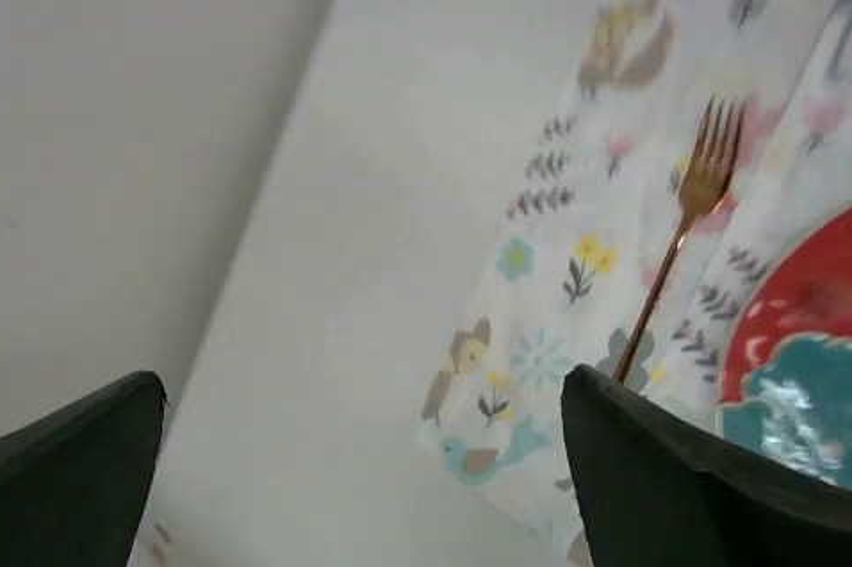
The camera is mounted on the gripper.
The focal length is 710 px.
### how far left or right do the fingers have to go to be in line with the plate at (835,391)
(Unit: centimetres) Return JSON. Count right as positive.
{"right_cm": 20.6}

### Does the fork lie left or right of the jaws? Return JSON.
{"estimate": "right"}

